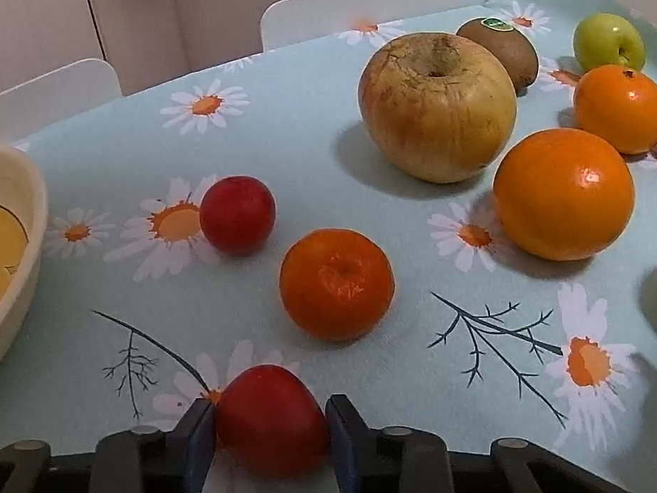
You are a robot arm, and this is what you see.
Is the 5 cm finger gap wide enough to fit the orange fruit at pixel (335,275)? Answer yes or no.
Yes.
Is the width of the small round red fruit at pixel (237,208) larger than 1.3 cm? Answer yes or no.
Yes.
